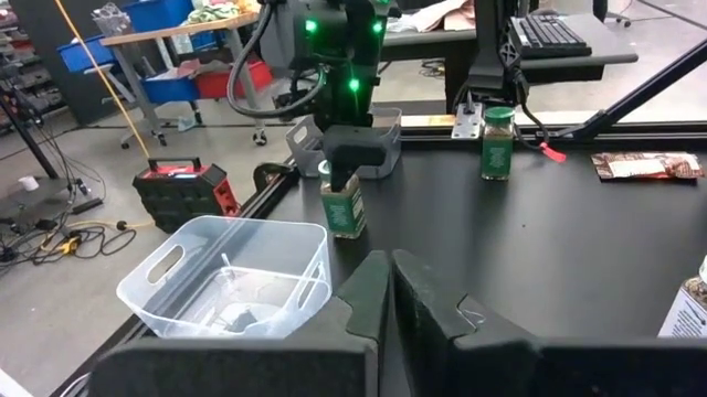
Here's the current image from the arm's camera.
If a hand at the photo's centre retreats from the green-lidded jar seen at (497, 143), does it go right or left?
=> left
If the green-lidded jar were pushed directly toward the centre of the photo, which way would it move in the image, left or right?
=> left
